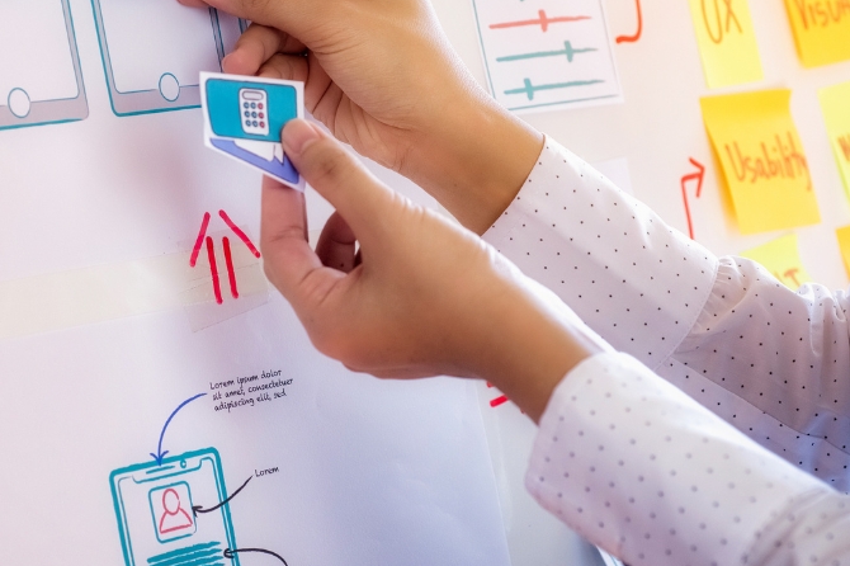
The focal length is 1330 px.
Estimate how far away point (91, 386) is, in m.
0.490
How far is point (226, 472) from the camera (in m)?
0.507
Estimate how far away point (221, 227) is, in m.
0.520
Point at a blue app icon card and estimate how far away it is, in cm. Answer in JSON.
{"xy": [251, 121], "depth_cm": 49.0}
